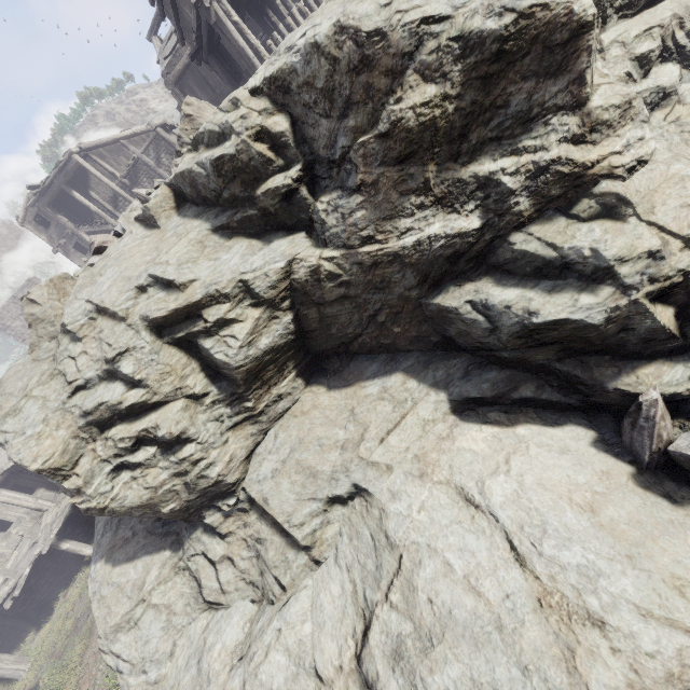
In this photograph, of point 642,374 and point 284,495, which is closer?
point 642,374

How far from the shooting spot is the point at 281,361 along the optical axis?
19.1ft

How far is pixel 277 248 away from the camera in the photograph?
5.12m

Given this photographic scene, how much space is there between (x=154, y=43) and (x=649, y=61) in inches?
1046

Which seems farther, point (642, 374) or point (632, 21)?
point (632, 21)

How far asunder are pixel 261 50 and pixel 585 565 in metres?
13.9

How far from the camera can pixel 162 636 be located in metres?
6.48

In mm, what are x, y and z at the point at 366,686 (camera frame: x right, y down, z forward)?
(241, 3920, 3963)

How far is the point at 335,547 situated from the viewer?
5.31 metres

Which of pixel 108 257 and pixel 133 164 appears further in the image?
pixel 133 164

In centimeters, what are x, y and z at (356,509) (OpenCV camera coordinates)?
(17, 252, 529)

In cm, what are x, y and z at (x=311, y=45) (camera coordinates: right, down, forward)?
(-39, -345, 397)

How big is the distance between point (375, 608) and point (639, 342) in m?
4.47

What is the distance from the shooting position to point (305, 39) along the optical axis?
4.03 m

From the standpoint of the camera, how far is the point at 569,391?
461 cm

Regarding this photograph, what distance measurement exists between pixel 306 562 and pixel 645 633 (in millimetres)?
4182

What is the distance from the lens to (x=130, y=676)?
21.1 ft

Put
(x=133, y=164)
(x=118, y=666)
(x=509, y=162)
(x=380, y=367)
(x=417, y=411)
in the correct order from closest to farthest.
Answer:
1. (x=509, y=162)
2. (x=417, y=411)
3. (x=380, y=367)
4. (x=118, y=666)
5. (x=133, y=164)

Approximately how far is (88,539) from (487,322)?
70.5 feet

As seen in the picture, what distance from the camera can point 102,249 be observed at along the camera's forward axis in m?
6.26

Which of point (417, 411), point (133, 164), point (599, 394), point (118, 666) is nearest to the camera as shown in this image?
point (599, 394)

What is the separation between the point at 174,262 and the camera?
5.15 metres

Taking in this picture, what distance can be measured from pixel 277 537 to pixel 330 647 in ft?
5.64
